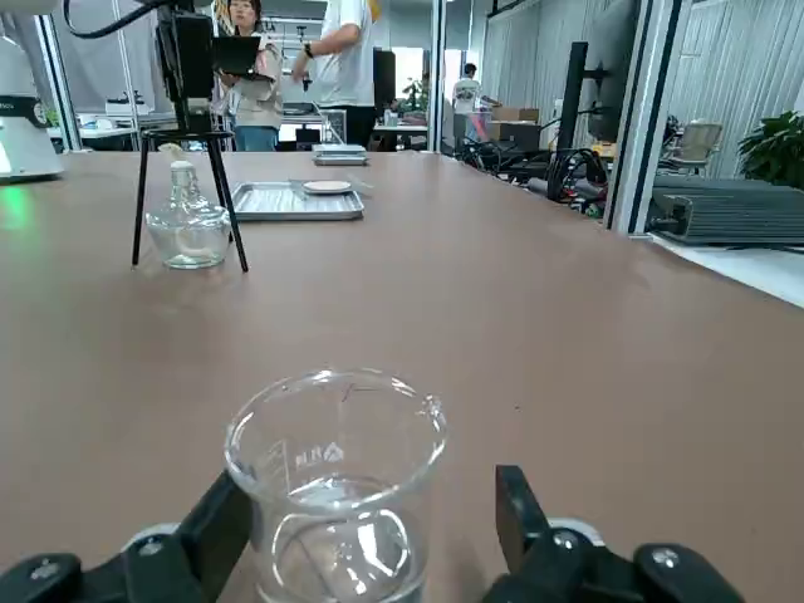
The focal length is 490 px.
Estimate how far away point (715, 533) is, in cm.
19.1
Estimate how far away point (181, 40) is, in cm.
37.1
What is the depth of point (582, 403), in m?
0.274
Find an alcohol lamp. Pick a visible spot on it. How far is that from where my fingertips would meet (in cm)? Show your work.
Where the fingertips would meet: at (377, 474), depth ≈ 15.6 cm
Alcohol lamp: at (189, 225), depth ≈ 45.6 cm
Forward = object depth - fingertip depth = 45.6 - 15.6 = 30.0 cm
Right of the fingertips ≈ -19.4 cm
Down from the fingertips ≈ -12.8 cm
Straight-line distance = sqrt(forward^2 + right^2 + down^2) = sqrt(30.0^2 + (-19.4)^2 + (-12.8)^2) = 37.9 cm
